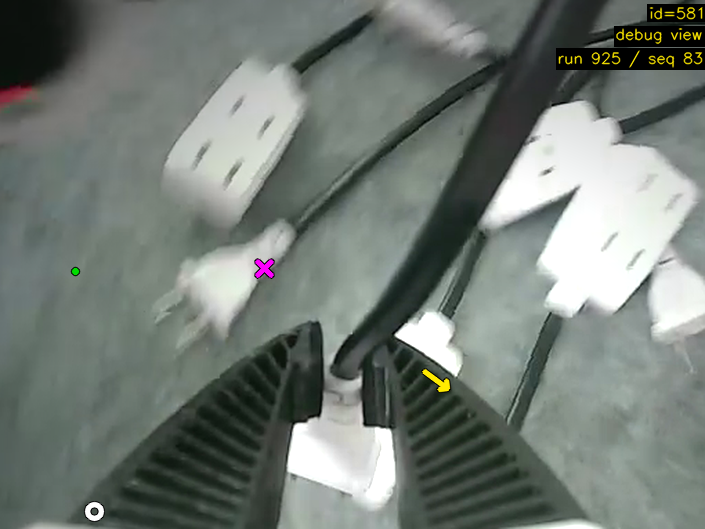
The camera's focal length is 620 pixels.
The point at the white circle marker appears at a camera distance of 8.4 cm.
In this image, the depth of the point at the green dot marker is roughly 24.3 cm.
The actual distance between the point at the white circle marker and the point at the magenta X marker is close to 15.5 cm.
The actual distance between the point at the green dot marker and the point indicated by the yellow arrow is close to 18.0 cm.
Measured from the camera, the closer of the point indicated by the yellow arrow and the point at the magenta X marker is the point indicated by the yellow arrow.
